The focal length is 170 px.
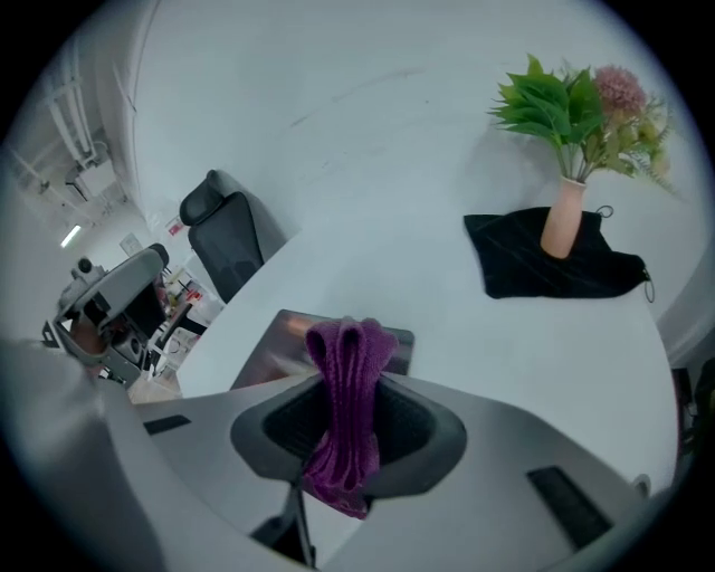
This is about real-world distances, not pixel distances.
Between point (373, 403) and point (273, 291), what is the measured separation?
1.145ft

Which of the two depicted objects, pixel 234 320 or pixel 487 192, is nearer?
pixel 487 192

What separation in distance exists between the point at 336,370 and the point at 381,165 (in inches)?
16.25

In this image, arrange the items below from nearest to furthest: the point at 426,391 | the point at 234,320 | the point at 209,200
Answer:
the point at 426,391 → the point at 234,320 → the point at 209,200

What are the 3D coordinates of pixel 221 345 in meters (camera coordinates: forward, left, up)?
(0.290, 0.282, -0.124)

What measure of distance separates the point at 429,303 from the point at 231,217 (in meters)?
0.81

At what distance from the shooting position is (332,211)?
495 mm

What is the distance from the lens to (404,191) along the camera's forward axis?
14.20 inches

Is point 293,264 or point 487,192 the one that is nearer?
point 487,192

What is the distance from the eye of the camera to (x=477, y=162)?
0.799 feet

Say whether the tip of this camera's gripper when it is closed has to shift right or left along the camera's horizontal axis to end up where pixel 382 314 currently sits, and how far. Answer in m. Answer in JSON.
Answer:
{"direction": "right", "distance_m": 0.044}

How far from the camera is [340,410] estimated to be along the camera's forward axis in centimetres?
8.2

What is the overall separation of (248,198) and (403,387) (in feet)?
2.64

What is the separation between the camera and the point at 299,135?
1.111 feet

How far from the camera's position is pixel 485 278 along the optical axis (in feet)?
0.68

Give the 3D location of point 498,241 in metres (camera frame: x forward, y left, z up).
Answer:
(0.236, -0.248, 0.078)

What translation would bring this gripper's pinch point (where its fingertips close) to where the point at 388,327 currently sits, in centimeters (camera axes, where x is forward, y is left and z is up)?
(10.5, -4.9, 0.0)

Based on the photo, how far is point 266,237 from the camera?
71.5 cm

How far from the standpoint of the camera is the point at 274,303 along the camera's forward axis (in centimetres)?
32.9

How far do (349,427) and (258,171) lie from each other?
705 mm

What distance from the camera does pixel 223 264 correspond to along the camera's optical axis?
74.3 cm

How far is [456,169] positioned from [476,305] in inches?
11.09

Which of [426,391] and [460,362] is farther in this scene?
[460,362]

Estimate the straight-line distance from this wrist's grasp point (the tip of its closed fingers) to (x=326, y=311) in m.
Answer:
0.17

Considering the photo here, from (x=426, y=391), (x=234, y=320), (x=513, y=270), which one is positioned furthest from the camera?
(x=234, y=320)

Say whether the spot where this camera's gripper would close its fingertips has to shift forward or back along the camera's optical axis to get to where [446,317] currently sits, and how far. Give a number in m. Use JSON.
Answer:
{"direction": "forward", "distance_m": 0.091}

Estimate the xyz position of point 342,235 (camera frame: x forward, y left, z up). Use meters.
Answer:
(0.448, 0.037, 0.142)
